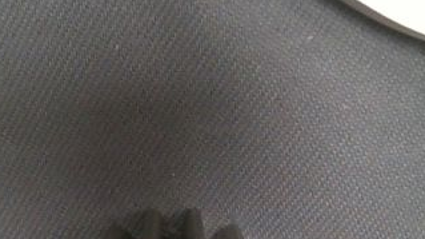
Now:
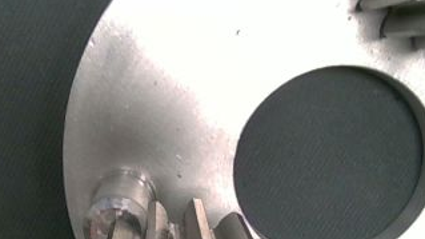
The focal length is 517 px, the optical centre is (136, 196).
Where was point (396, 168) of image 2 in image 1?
out of view
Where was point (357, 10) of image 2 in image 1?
out of view
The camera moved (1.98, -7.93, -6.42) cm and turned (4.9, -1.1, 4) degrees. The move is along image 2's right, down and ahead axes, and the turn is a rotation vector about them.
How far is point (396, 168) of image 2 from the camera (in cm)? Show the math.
Same point in image 1: out of view, so can't triangulate
Depth by eye ≈ 13.3 cm
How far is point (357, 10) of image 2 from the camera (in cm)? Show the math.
Same point in image 1: out of view, so can't triangulate
Depth by eye ≈ 11.7 cm
